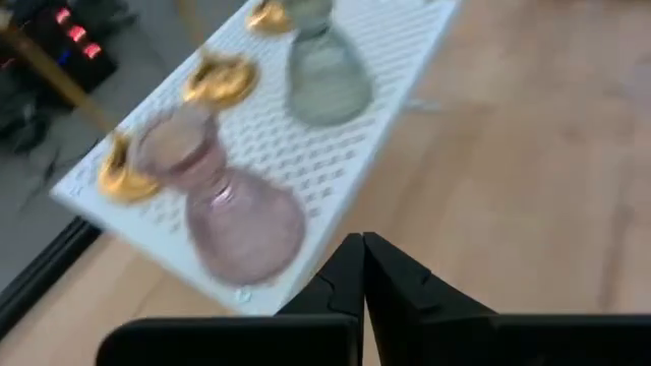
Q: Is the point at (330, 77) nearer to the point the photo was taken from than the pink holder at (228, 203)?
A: no
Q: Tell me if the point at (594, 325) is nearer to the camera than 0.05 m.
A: yes
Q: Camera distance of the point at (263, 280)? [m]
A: 0.187 m
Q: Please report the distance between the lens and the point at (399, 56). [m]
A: 0.270 m
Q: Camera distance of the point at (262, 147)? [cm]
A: 24.2 cm
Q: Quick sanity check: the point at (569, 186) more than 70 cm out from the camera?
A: no
